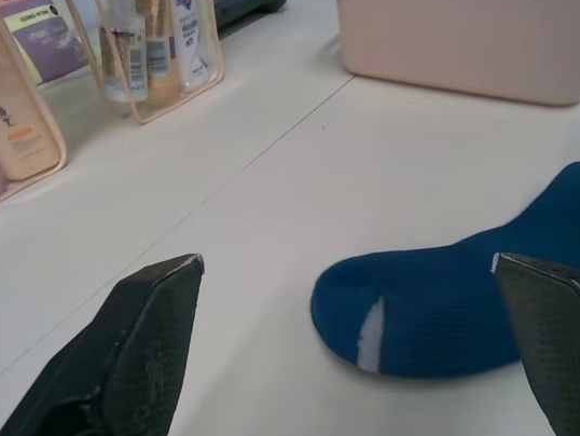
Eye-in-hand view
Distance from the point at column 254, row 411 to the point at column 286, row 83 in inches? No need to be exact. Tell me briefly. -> That's roughly 13 inches.
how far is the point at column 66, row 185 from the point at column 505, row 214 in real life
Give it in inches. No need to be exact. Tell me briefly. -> 12 inches
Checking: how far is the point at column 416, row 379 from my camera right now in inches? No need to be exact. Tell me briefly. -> Somewhere near 7 inches.
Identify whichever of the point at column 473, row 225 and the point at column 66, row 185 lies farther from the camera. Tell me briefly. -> I think the point at column 66, row 185.
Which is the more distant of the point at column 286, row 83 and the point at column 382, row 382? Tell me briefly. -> The point at column 286, row 83, it's more distant.
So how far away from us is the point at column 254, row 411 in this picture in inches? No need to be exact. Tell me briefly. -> Maybe 7 inches.
